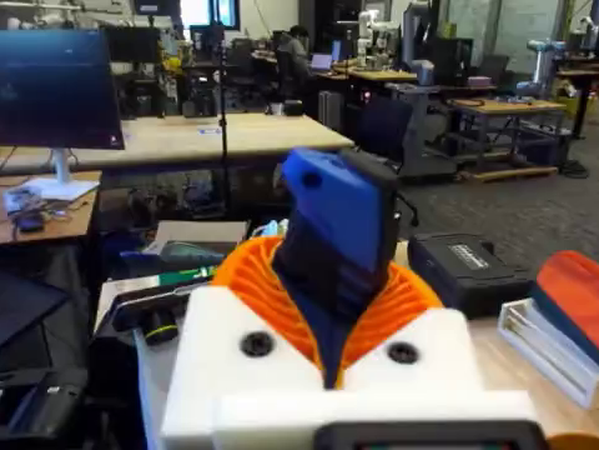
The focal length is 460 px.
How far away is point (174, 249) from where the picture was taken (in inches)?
40.53

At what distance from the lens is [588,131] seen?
235.91 inches

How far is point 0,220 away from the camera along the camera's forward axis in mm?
1316

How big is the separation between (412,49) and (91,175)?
3711mm

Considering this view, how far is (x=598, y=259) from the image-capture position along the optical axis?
9.139 ft

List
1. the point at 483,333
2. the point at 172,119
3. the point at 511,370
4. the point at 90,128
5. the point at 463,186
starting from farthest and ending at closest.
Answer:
the point at 463,186, the point at 172,119, the point at 90,128, the point at 483,333, the point at 511,370

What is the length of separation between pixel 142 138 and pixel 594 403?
6.470 ft

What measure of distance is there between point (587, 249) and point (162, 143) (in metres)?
2.688

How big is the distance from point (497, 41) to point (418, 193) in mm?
2962

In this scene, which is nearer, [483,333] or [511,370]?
[511,370]

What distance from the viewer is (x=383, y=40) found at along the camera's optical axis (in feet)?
16.349

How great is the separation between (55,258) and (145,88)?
165.9cm

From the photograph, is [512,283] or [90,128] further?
[90,128]

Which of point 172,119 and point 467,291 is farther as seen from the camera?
point 172,119

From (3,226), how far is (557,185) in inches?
165.06

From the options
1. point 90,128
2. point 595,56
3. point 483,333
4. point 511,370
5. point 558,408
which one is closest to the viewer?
point 558,408

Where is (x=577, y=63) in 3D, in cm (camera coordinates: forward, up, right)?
(555.5, 204.3, 350.2)

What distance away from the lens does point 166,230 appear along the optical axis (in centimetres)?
112.8

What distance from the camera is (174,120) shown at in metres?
2.443

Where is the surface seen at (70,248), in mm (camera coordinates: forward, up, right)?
(1354, -66, -660)

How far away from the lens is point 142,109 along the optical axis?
270.6 centimetres

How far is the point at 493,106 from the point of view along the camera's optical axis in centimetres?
400.5

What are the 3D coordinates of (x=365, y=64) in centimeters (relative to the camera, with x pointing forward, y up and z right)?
(474.5, 168.8, 69.0)
